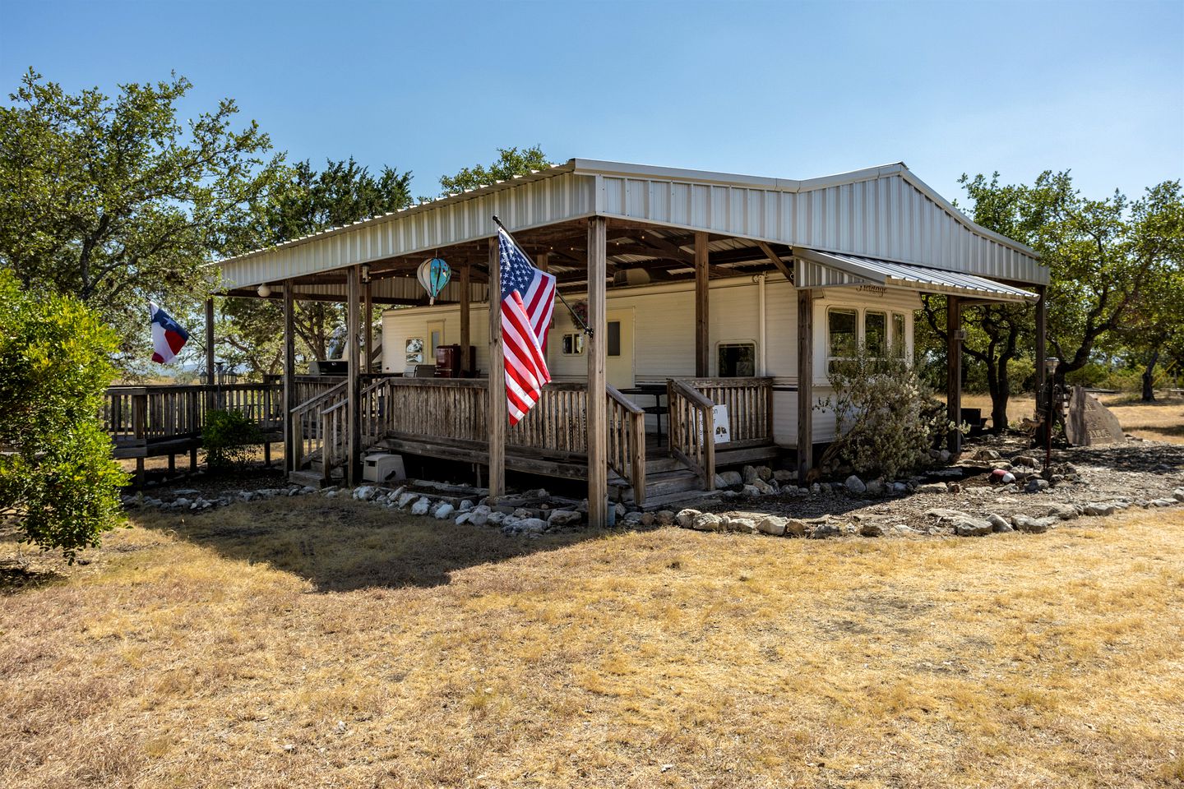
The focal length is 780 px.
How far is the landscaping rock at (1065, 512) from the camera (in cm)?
825.8
